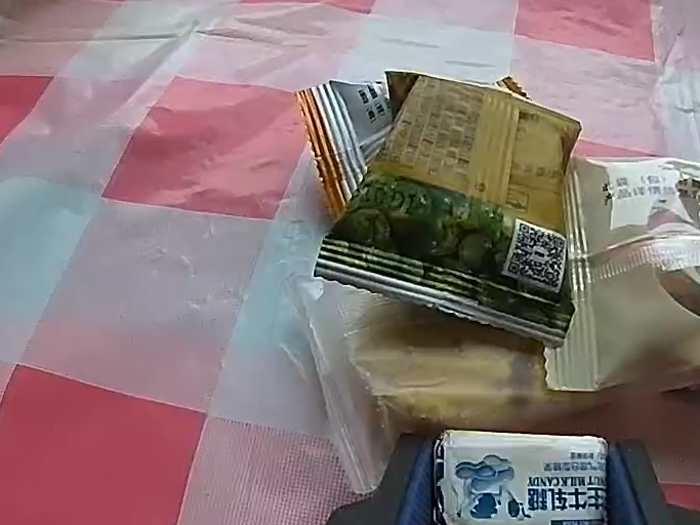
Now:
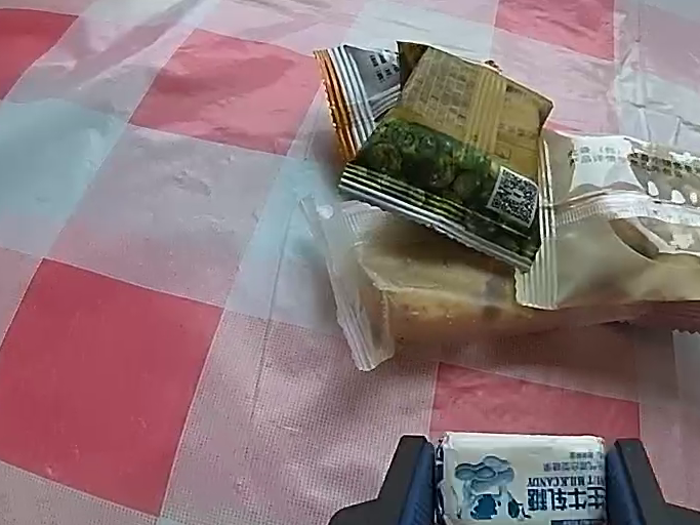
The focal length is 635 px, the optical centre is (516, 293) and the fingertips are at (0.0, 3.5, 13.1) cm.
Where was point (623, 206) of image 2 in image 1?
[674, 254]
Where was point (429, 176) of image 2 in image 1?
[426, 243]
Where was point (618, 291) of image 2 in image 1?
[674, 360]
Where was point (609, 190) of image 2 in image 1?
[655, 233]
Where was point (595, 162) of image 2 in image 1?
[636, 196]
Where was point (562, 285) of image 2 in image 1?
[603, 359]
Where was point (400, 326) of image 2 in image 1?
[406, 429]
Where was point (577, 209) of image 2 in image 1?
[617, 260]
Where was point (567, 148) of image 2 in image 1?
[601, 179]
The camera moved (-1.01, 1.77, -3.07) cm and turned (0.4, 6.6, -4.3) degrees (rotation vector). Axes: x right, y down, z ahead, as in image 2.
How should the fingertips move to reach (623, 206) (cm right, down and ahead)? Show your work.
In image 1: (674, 254)
Lens distortion: small
Corrected for the turn = (674, 254) rotated by (-0.4, -6.6, 4.3) degrees = (600, 268)
Disparity in y = 268 - 206 = 62 px
Pixels from centre = 268 - 293 = -25 px
Depth = (focal length * move down - pixels from centre * move ahead) / disparity = (635 * 1.77 - (-25) * (-3.07)) / 62 = (1123.95 - 76.75) / 62 = 1047.2 / 62 = 16.9 cm
Right of the camera = (x - centre x) * depth / focal length = (623 - 516) * 16.9 / 635 = 2.8 cm
Down from the camera = (y - centre y) * depth / focal length = (206 - 293) * 16.9 / 635 = -2.3 cm
Offset = (right, down, depth) - fingertips = (2.8, -2.3, 16.9) - (0.0, 3.5, 13.1) = (2.8, -5.8, 3.8) cm
Between the fingers? no
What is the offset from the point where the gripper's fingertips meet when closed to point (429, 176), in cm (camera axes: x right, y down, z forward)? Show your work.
In image 1: (426, 243)
Lens distortion: small
Corrected for the turn = (426, 243) rotated by (-0.4, -6.6, 4.3) degrees = (354, 237)
Disparity in x = 354 - 429 = -75 px
Pixels from centre = 354 - 516 = -162 px
Depth = (focal length * move right - pixels from centre * move ahead) / disparity = (635 * (-1.01) - (-162) * (-3.07)) / (-75) = (-641.35 - 497.34) / (-75) = -1138.69 / (-75) = 15.2 cm
Right of the camera = (x - centre x) * depth / focal length = (429 - 516) * 15.2 / 635 = -2.1 cm
Down from the camera = (y - centre y) * depth / focal length = (176 - 293) * 15.2 / 635 = -2.8 cm
Offset = (right, down, depth) - fingertips = (-2.1, -2.8, 15.2) - (0.0, 3.5, 13.1) = (-2.1, -6.3, 2.1) cm
Between the fingers? no
